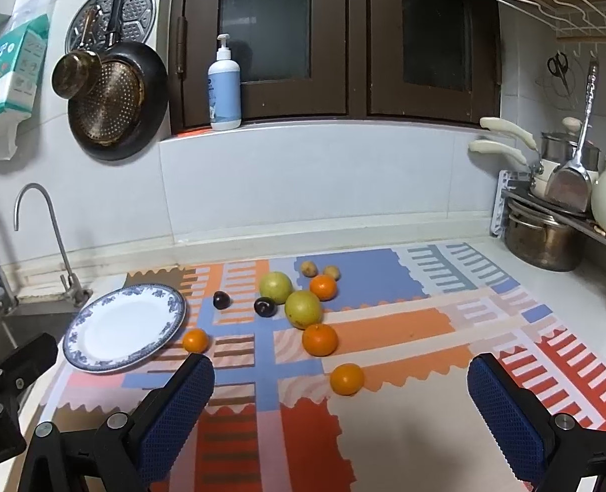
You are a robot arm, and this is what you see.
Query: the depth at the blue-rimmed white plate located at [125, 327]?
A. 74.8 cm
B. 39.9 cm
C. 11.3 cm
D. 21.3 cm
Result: B.
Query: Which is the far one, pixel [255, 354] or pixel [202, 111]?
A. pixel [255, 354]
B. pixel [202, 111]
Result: B.
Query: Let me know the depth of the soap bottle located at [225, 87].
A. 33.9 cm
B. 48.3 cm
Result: B.
